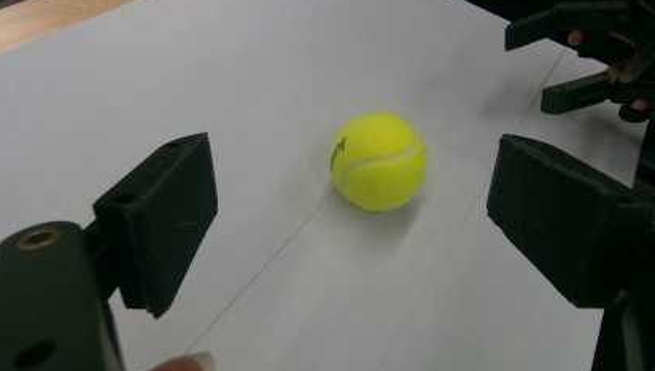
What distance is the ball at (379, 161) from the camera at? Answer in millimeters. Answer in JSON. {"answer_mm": 209}
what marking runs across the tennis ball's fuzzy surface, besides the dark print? a curved pale seam line
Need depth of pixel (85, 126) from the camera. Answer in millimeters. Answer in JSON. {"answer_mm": 261}
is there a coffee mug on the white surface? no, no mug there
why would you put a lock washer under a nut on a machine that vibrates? It helps keep the nut from working loose under vibration.
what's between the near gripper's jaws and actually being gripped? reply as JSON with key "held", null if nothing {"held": null}
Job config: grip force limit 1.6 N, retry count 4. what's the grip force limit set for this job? The grip force limit is 1.6 N.
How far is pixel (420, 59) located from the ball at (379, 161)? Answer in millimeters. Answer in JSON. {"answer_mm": 214}
